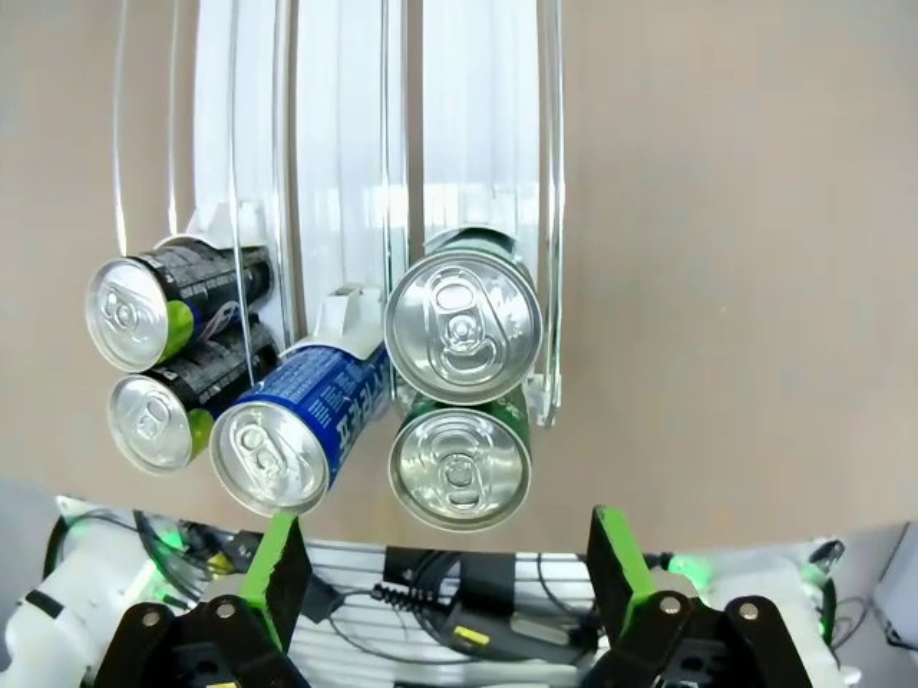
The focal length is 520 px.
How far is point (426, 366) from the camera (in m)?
0.17
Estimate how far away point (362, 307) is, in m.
0.29
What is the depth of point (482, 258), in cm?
16.2
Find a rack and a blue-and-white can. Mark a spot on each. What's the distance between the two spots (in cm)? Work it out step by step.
Rack: pixel (317, 165), depth: about 28.4 cm
Blue-and-white can: pixel (281, 443), depth: about 18.7 cm
Offset across the image: about 14.5 cm
Depth offset = 28.4 - 18.7 = 9.7 cm
Distance = sqrt(offset across the image^2 + depth offset^2) = sqrt(14.5^2 + 9.7^2) = 17.4 cm
